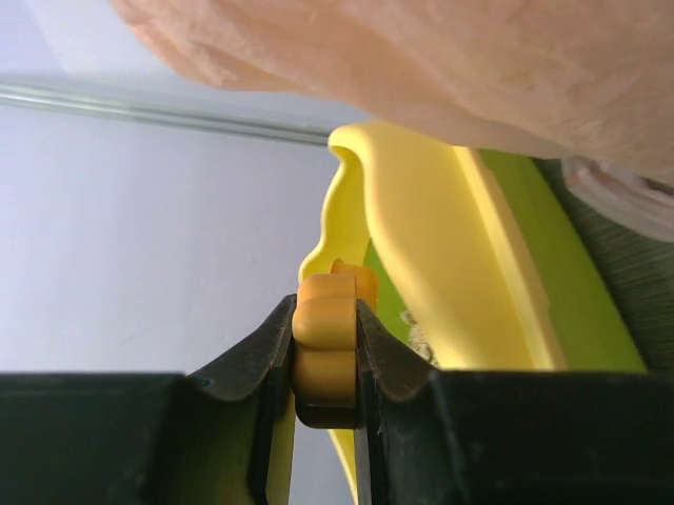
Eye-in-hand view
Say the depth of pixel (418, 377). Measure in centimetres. Estimated at 8.0 cm.
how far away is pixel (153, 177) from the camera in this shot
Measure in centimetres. Roughly 82.3 cm.
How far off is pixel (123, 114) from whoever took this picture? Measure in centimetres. The depth is 82.4 cm.
